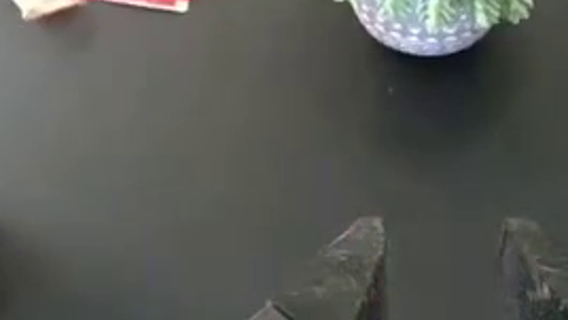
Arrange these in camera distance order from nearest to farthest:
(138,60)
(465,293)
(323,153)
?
1. (465,293)
2. (323,153)
3. (138,60)

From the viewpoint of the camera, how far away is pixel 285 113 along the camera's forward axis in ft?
1.298

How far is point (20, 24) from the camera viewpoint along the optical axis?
459 mm

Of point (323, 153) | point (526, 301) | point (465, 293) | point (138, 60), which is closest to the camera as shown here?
point (526, 301)

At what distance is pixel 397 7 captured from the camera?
326 millimetres

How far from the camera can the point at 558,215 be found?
1.114 feet

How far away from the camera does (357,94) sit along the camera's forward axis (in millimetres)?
395

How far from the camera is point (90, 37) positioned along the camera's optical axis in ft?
1.460

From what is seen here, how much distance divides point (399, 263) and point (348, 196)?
0.152ft

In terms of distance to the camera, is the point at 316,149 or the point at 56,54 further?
the point at 56,54

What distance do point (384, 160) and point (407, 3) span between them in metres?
0.088

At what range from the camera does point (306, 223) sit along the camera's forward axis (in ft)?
1.179

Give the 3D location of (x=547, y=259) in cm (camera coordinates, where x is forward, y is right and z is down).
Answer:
(8.5, 3.4, 1.3)

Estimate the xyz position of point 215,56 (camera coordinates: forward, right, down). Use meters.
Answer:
(0.424, -0.040, -0.063)

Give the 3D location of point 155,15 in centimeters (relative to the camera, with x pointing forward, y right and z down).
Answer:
(44.7, -7.9, -9.1)

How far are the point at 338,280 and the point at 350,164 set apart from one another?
29.5 centimetres

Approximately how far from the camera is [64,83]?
429 millimetres

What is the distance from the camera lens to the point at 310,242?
35.4 centimetres

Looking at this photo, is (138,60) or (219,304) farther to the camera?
(138,60)

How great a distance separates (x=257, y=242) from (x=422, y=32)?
14.0cm

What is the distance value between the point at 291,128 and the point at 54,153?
13.3cm

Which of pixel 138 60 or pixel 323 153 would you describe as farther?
pixel 138 60

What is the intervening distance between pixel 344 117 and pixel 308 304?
31.7cm
